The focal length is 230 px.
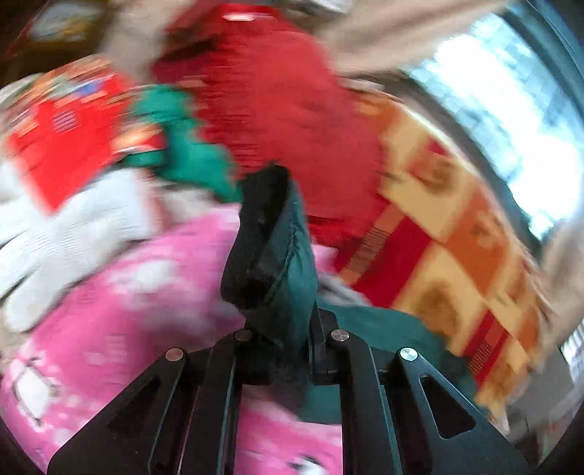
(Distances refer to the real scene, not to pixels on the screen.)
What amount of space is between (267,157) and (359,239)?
26.9cm

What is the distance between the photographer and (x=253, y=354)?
71 millimetres

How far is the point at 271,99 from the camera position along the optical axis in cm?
27.0

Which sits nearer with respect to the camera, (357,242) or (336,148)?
(336,148)

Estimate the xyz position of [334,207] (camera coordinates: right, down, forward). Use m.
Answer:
(0.082, -0.060, 0.394)

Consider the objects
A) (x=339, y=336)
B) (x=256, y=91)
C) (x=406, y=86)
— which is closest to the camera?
(x=339, y=336)

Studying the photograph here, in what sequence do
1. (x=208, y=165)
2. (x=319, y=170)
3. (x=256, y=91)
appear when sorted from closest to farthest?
(x=208, y=165) → (x=256, y=91) → (x=319, y=170)

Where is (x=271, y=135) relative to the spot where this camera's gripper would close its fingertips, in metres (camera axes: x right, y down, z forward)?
(-0.022, -0.172, 0.140)

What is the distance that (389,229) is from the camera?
466 mm

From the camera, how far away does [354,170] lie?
15.43 inches

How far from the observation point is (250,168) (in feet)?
0.86

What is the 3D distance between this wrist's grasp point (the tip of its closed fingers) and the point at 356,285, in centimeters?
33.7

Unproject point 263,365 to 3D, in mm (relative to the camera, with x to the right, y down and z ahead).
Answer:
(-8, 41, 66)

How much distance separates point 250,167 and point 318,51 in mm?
283

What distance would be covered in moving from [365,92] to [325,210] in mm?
343

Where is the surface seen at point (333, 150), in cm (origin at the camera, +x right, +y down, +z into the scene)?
(7.1, -14.5, 33.8)

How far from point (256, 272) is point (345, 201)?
0.38 m

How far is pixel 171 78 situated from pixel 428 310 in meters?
0.71

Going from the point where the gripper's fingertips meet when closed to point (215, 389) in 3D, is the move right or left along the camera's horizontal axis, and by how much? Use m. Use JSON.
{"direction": "left", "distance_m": 0.020}

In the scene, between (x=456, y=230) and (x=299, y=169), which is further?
(x=456, y=230)

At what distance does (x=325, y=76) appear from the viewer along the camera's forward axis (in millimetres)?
311

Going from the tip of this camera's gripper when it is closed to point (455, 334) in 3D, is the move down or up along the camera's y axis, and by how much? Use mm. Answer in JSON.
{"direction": "down", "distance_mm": 206}

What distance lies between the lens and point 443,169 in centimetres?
44.9

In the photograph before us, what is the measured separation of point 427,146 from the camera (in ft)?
1.47

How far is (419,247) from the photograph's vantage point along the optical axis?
0.46 meters

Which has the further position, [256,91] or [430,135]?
[430,135]

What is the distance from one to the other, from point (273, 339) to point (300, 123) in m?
0.29
